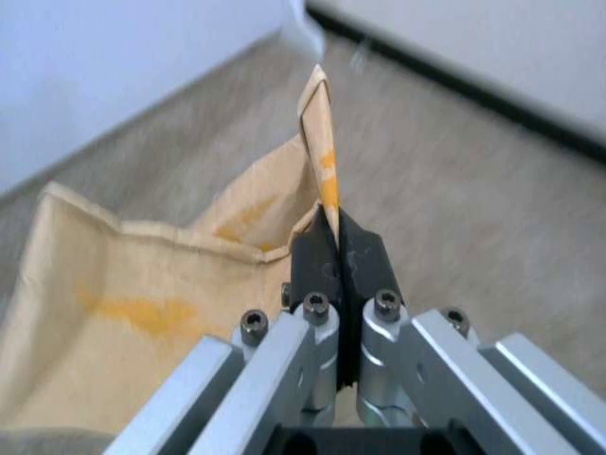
Operator: Okay, how far behind the spot at (23,27) does the spot at (352,40) sit, in m?
Robot: 0.433 m
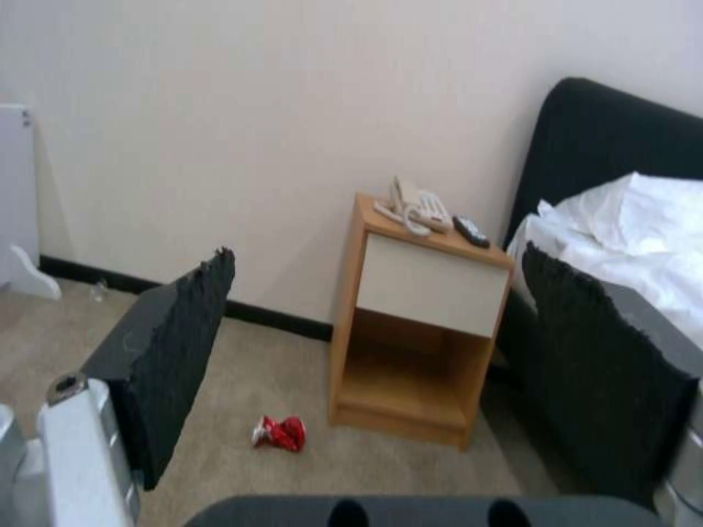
Operator: Okay, how far behind the can @ (280,431) does the spot at (443,90) sit, in m?
Robot: 0.218 m
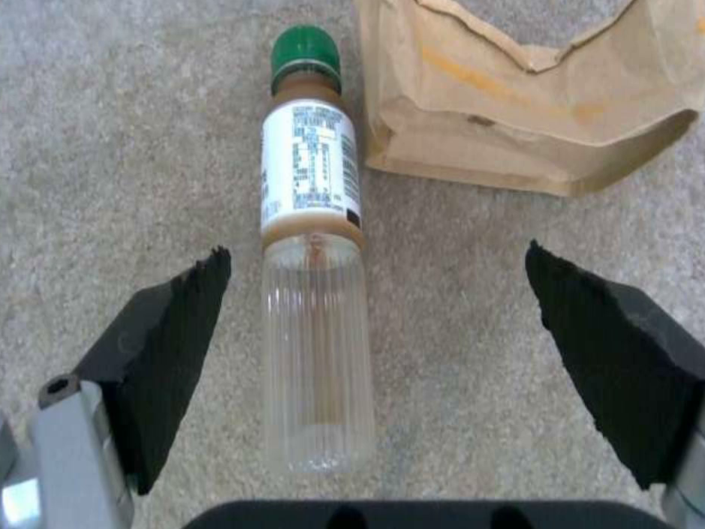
Operator: Okay, how far behind the brown paper bag @ (531,106) does the spot at (578,17) sit, in m?
Robot: 0.072 m
